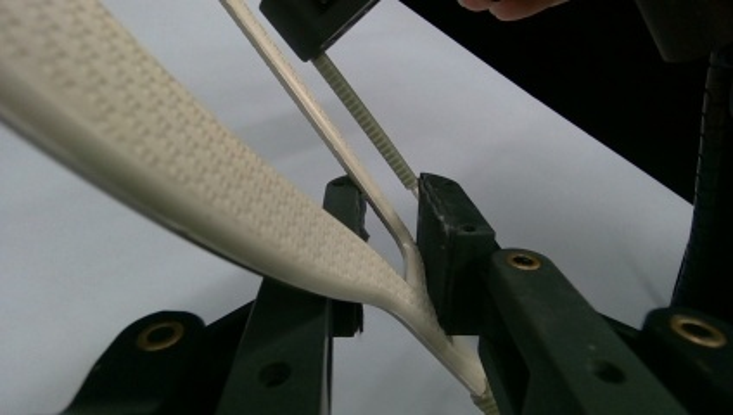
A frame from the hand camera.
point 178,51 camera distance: 10.4 inches
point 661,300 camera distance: 10.7 inches
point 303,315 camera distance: 2.4 inches
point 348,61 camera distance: 13.4 inches
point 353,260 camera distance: 2.6 inches
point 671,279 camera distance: 11.6 inches
